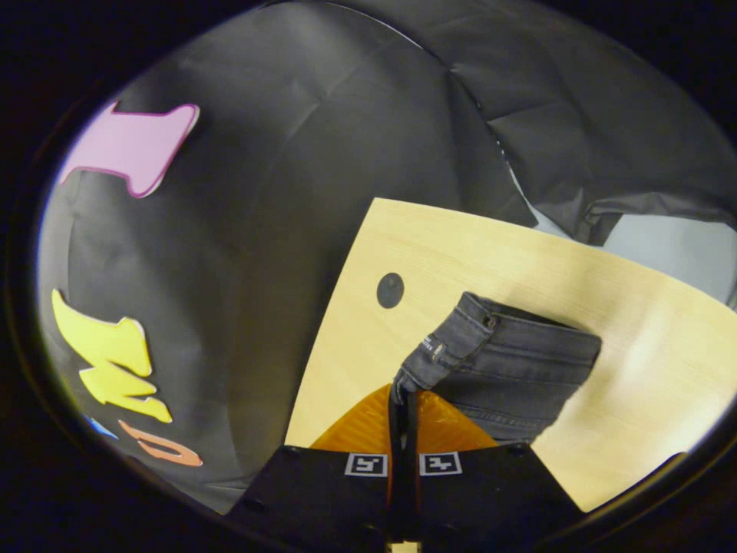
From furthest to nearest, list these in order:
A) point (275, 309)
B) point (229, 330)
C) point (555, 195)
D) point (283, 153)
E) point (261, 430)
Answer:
1. point (555, 195)
2. point (261, 430)
3. point (275, 309)
4. point (229, 330)
5. point (283, 153)

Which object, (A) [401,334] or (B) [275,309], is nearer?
(A) [401,334]

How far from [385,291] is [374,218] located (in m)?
0.164

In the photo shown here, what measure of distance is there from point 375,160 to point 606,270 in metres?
0.422

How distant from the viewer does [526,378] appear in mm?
160

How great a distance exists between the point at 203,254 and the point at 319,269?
0.223 meters

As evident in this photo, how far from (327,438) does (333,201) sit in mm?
419

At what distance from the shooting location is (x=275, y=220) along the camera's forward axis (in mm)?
380

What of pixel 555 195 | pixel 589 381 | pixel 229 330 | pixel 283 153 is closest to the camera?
pixel 589 381

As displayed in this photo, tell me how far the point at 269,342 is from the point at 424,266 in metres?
0.341

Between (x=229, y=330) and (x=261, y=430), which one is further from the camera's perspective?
(x=261, y=430)

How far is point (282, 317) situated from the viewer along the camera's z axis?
451 mm

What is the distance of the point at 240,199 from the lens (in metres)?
0.331

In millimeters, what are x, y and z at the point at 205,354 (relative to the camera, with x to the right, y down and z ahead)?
(-310, 157, 363)

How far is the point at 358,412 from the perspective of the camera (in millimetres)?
101

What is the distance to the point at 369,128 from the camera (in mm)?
380

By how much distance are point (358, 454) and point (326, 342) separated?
1.445 ft

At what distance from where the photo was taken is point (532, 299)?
21.3cm

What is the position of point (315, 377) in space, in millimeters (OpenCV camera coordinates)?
(-123, 251, 498)

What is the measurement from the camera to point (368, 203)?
1.525ft

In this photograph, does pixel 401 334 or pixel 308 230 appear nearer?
pixel 401 334

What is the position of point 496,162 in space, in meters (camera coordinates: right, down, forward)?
(0.367, -0.394, 0.591)

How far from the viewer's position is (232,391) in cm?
42.0
